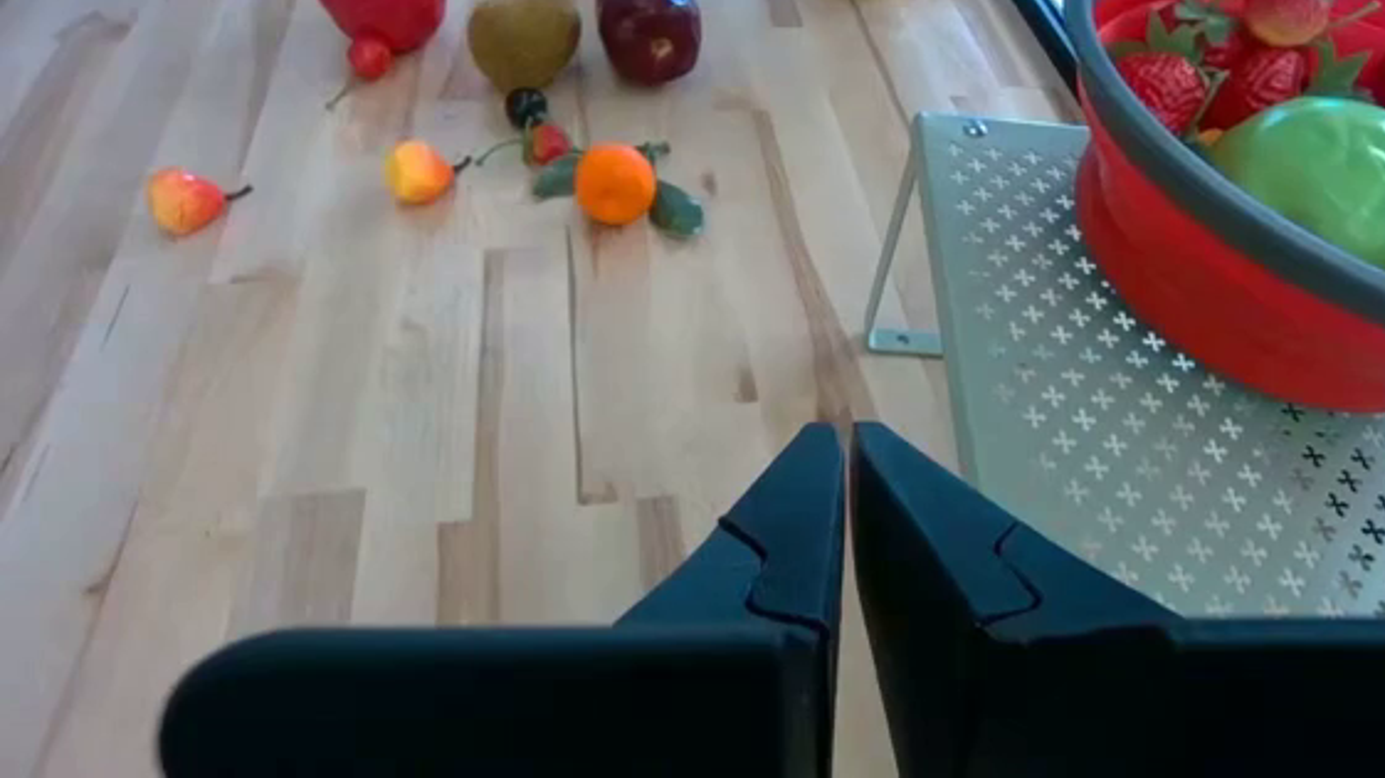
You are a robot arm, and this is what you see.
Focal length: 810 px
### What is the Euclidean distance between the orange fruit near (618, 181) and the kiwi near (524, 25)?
Estimated: 13.3 centimeters.

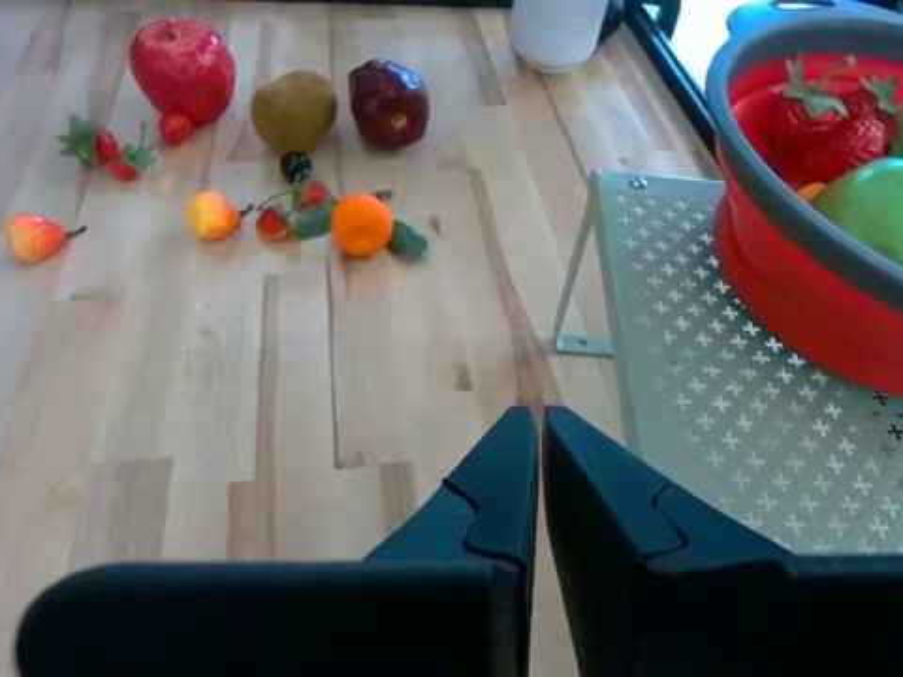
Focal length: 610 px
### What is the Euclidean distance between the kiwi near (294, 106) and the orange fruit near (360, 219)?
Estimated: 12.8 centimeters.

